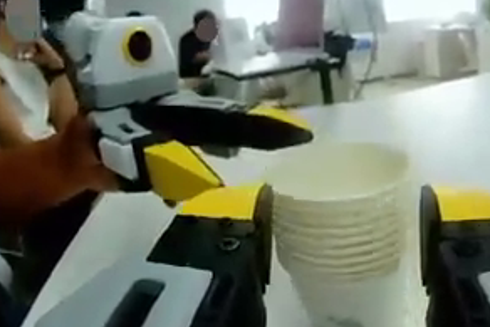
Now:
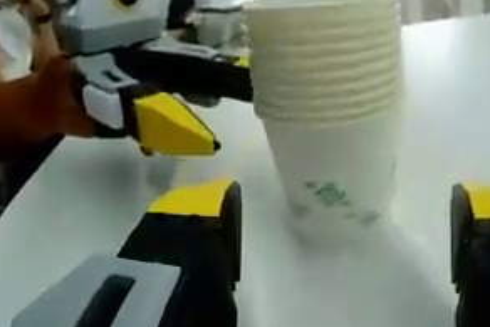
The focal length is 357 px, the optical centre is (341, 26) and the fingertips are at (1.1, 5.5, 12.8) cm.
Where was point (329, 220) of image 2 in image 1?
out of view
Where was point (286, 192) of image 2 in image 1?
[309, 316]
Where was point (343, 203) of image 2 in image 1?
out of view
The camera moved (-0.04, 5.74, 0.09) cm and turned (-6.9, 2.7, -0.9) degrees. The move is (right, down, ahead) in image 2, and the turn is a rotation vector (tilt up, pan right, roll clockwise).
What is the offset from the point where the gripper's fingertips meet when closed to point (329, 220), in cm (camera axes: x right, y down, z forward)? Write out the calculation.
Same point in image 1: out of view, so can't triangulate
Depth ≈ 15.6 cm
Right of the camera ≈ -0.6 cm
Down from the camera ≈ 9.5 cm
From the fingertips = (right, down, depth) − fingertips = (-0.6, 9.5, 15.6) − (1.1, 5.5, 12.8) = (-1.7, 4.0, 2.8) cm
Between the fingers? no
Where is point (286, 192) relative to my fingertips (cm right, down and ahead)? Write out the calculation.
Same point in image 1: (309, 316)
Lens distortion: too large to triangulate
Depth ≈ 16.6 cm
Right of the camera ≈ -2.8 cm
Down from the camera ≈ 8.4 cm
From the fingertips = (right, down, depth) − fingertips = (-2.8, 8.4, 16.6) − (1.1, 5.5, 12.8) = (-3.9, 2.9, 3.8) cm
Between the fingers? no
